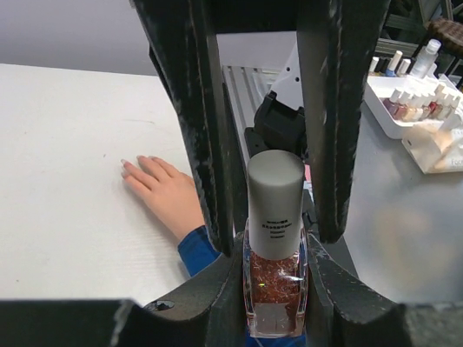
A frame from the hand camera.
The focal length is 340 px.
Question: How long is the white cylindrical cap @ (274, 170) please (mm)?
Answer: Approx. 34 mm

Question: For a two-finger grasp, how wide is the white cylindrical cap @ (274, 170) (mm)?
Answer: Approx. 15 mm

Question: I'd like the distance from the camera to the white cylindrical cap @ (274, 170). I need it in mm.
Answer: Approx. 90 mm

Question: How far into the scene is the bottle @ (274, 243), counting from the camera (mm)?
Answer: Approx. 102 mm

